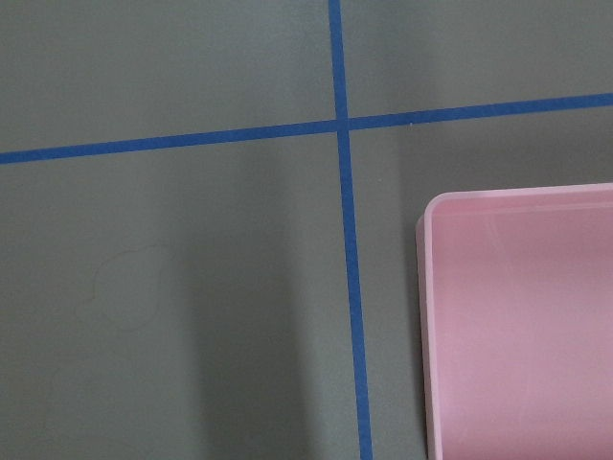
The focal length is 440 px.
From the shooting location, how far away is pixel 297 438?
37.5cm

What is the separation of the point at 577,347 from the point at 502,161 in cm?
15.9

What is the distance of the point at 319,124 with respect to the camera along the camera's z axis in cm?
37.4

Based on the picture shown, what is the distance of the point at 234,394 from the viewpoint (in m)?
0.381

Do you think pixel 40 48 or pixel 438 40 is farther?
pixel 40 48

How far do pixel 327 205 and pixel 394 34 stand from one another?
152mm

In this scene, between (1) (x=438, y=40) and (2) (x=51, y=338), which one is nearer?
(1) (x=438, y=40)

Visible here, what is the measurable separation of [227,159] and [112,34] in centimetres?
15.3

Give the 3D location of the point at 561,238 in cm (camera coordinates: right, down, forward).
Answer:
(20.2, 0.8, 35.3)

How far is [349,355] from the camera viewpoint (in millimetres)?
371

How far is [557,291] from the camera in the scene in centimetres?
35.3

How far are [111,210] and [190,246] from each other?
7.8 centimetres

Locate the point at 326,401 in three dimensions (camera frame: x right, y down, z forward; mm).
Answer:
(16, 145, 373)

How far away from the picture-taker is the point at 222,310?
0.382m

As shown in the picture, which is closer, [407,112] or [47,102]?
[407,112]

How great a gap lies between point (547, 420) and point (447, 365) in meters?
0.089

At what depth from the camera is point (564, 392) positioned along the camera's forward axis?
0.352 meters

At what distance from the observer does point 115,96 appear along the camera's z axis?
1.282 ft

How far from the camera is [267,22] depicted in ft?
1.240

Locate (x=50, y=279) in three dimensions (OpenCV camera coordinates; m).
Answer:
(-0.231, 0.046, 0.397)

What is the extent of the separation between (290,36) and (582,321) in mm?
333
